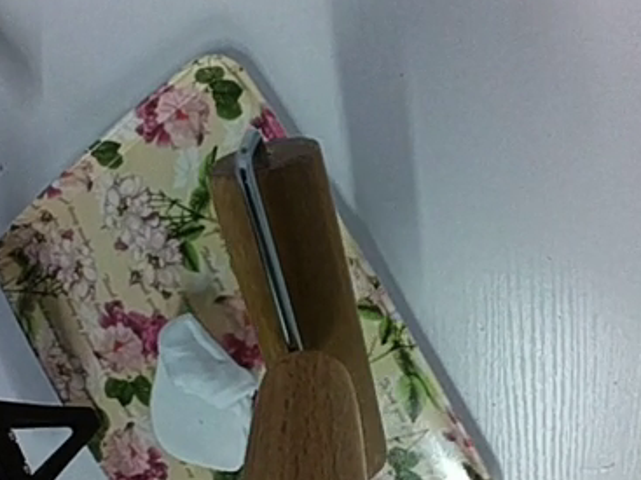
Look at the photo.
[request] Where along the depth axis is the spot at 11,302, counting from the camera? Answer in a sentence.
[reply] From the lens, the spot at 11,302 is about 37.2 centimeters away.
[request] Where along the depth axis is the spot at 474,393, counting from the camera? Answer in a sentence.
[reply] From the lens, the spot at 474,393 is about 29.2 centimeters away.
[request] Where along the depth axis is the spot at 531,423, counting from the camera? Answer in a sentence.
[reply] From the lens, the spot at 531,423 is about 28.4 centimeters away.
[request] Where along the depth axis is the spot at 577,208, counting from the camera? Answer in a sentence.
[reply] From the lens, the spot at 577,208 is about 26.7 centimeters away.
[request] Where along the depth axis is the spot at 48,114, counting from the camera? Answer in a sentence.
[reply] From the lens, the spot at 48,114 is about 36.3 centimeters away.
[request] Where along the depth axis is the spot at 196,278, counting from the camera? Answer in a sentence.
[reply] From the lens, the spot at 196,278 is about 33.3 centimeters away.
